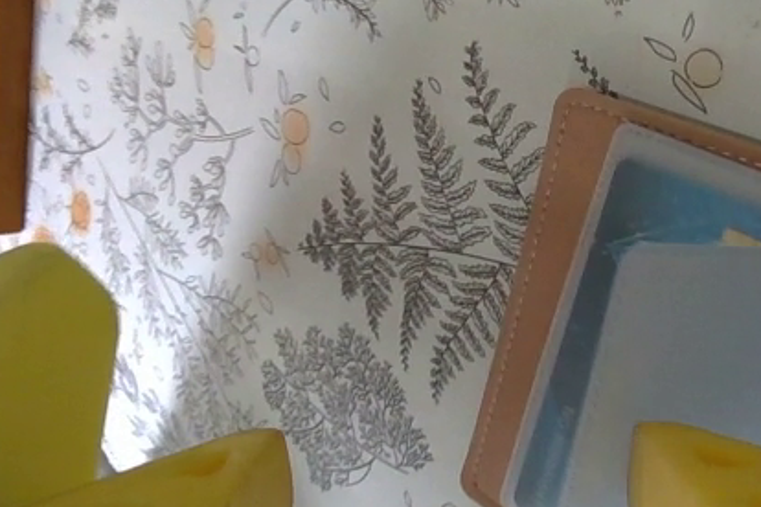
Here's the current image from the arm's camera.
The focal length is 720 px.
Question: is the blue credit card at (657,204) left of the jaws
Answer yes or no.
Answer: No

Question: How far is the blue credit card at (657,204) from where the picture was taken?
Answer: 0.141 metres

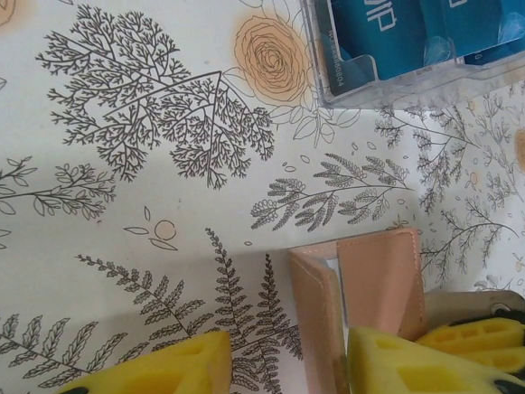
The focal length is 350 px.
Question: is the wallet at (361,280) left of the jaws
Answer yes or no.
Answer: No

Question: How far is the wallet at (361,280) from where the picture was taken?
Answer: 0.177 metres

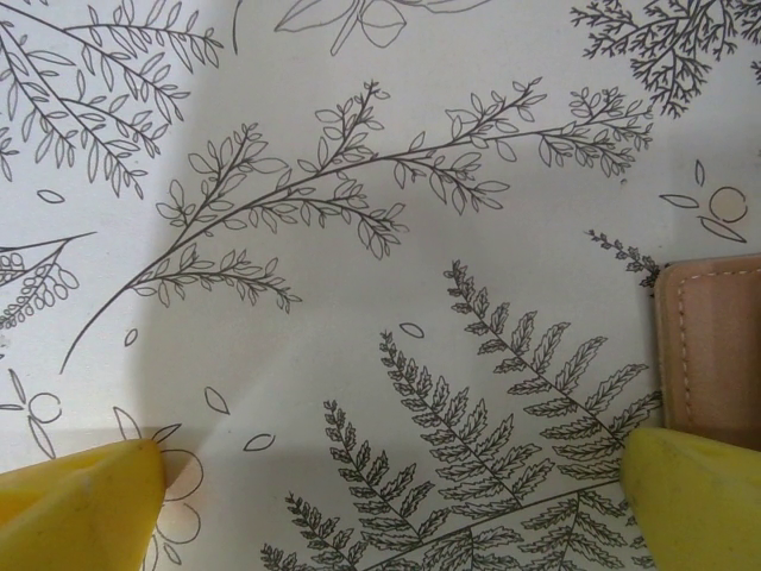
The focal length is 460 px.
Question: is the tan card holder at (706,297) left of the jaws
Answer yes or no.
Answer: No

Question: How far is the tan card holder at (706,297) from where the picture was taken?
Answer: 0.087 metres

